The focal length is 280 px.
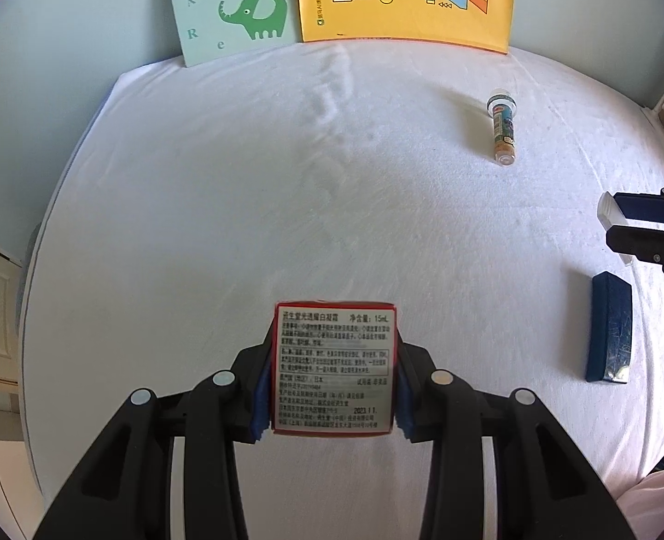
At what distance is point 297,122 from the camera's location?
0.765 feet

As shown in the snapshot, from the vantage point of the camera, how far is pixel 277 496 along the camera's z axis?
0.134m

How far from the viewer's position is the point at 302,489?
0.136 meters

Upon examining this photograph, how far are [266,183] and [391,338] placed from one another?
0.168 m

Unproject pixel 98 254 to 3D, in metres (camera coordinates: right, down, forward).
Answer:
(-0.218, -0.012, 0.199)

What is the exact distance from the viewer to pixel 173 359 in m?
0.167

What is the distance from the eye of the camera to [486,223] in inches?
7.47

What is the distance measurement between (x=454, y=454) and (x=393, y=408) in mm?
30

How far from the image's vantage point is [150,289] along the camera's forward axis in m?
0.185

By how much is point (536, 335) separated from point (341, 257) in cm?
15.1

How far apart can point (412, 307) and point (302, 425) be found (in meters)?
0.114

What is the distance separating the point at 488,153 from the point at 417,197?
9.5cm

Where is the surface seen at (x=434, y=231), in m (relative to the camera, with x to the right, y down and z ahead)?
(0.072, -0.027, 0.190)

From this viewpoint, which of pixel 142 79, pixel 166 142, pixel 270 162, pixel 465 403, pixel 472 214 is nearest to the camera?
pixel 465 403

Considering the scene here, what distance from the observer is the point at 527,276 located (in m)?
0.174

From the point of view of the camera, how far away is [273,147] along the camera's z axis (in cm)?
22.3

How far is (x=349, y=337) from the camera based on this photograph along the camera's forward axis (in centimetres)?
8.5

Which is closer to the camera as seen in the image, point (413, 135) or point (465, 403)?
point (465, 403)

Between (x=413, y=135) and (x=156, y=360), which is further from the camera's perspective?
(x=413, y=135)

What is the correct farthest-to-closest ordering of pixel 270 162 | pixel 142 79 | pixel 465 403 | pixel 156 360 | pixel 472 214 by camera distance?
pixel 142 79 → pixel 270 162 → pixel 472 214 → pixel 156 360 → pixel 465 403

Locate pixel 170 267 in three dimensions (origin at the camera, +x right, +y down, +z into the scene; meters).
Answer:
(-0.122, -0.001, 0.190)

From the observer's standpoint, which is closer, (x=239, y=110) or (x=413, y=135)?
(x=413, y=135)

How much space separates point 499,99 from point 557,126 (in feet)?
0.389
